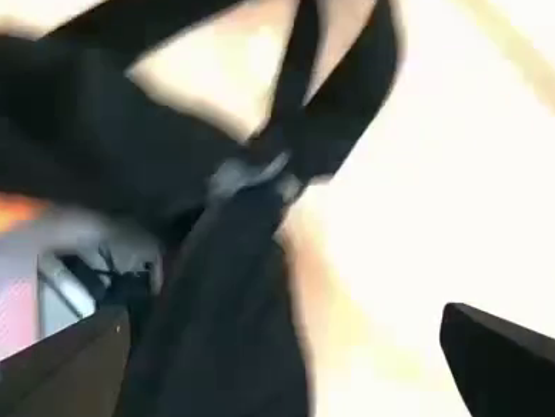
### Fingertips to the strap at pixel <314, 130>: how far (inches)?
9.6

